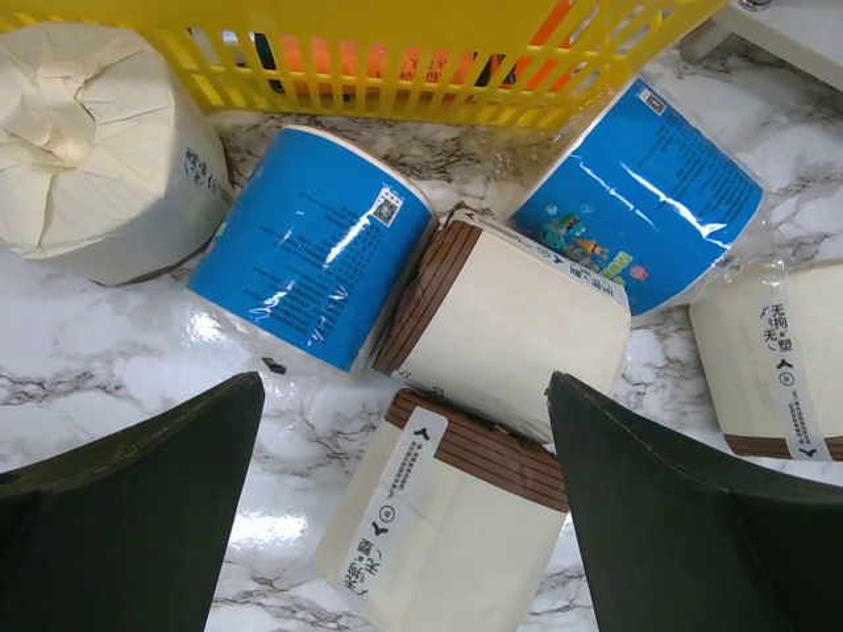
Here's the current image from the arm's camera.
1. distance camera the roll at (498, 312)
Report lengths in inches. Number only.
9.8
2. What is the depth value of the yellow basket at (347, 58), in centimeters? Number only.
27.6
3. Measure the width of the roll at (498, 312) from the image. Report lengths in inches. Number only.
4.4
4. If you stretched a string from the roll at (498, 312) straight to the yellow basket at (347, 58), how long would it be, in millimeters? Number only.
160
